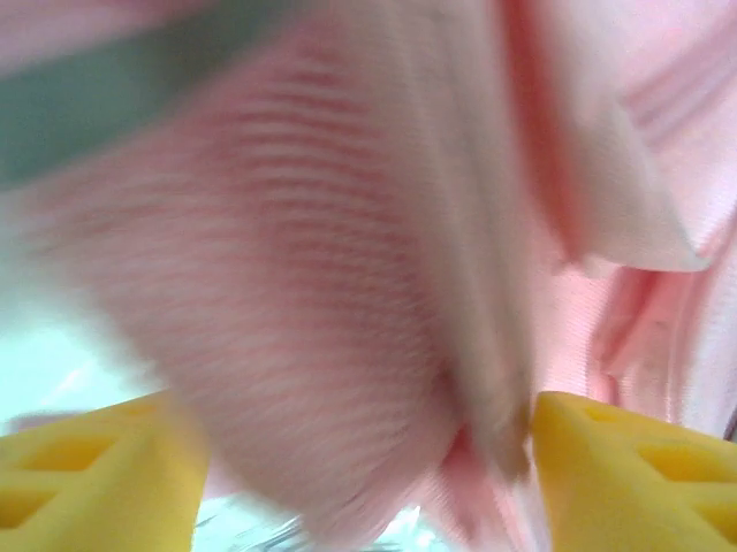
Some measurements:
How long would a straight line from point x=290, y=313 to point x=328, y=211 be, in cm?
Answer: 1.9
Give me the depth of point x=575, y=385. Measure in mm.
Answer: 131
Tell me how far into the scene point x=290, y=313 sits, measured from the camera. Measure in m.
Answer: 0.077
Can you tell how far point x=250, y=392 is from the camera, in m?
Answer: 0.078
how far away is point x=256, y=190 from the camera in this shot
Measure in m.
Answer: 0.074
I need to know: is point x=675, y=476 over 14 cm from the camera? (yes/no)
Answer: No.
